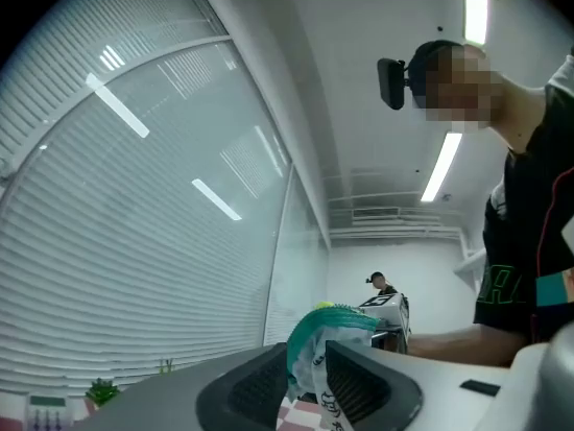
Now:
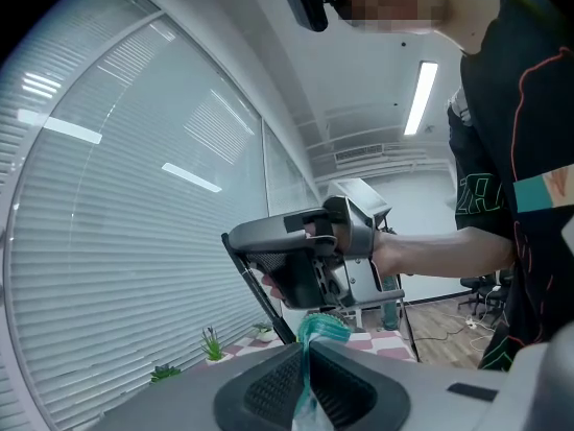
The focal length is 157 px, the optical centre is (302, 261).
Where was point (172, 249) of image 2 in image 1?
[169, 262]
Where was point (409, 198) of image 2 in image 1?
[418, 263]
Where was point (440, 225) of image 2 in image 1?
[447, 295]
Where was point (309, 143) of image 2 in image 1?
[331, 196]
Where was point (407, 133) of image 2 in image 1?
[424, 199]
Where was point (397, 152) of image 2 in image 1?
[412, 217]
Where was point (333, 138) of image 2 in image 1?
[354, 195]
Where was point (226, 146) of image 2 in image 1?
[254, 180]
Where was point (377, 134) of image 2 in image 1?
[395, 197]
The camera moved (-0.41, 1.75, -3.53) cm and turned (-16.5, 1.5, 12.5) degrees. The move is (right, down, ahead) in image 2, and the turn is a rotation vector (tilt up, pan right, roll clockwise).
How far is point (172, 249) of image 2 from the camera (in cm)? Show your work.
Match in image 1: (169, 262)
Lens distortion: too large to triangulate
Depth by eye ≈ 40.3 cm
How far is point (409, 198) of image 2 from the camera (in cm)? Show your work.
Match in image 1: (418, 263)
Lens distortion: too large to triangulate
Depth by eye ≈ 273.1 cm
